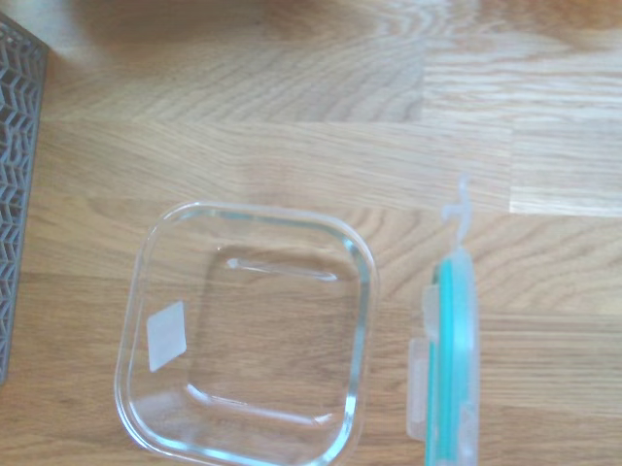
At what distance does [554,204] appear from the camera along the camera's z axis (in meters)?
0.316

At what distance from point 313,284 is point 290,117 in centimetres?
10.4

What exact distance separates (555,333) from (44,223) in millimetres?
321

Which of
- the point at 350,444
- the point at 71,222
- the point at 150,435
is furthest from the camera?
the point at 71,222

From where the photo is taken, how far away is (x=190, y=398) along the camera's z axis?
348mm

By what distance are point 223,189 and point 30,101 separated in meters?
0.149

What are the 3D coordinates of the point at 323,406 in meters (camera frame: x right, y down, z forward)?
(0.002, 0.096, 0.331)

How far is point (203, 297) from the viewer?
0.356 m

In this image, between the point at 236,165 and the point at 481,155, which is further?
the point at 236,165

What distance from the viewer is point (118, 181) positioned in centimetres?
38.0

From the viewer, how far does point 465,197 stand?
32.8cm

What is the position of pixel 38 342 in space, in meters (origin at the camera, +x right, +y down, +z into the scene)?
(-0.181, 0.068, 0.378)

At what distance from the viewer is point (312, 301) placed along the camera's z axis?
34.0 cm

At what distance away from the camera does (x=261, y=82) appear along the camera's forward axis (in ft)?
1.197

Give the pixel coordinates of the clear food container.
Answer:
(249,330)

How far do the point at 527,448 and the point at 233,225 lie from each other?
0.205m

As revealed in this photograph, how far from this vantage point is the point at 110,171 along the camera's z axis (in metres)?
0.382
